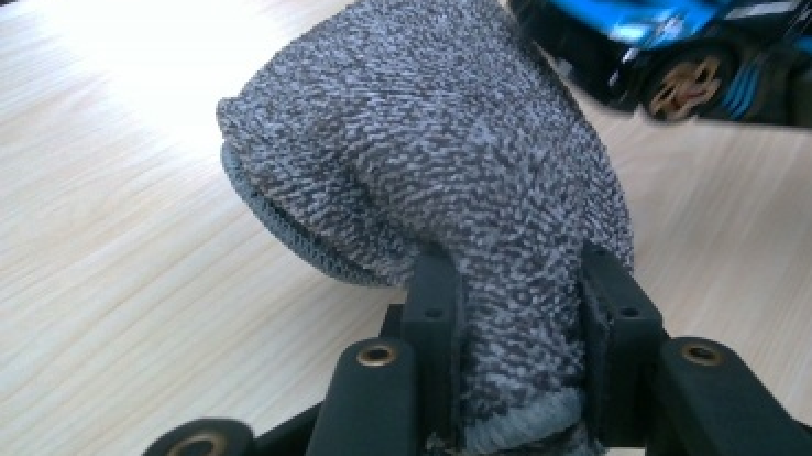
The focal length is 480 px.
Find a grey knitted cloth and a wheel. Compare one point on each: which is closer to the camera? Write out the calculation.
Grey knitted cloth: pixel (412, 142), depth ≈ 9.0 cm
Wheel: pixel (687, 84), depth ≈ 11.2 cm
Comparison: 9.0 < 11.2
Closer to the camera: grey knitted cloth
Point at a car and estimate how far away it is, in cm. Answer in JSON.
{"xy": [788, 56], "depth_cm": 11.4}
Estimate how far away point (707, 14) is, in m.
0.108
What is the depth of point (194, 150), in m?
0.237
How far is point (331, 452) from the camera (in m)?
0.053
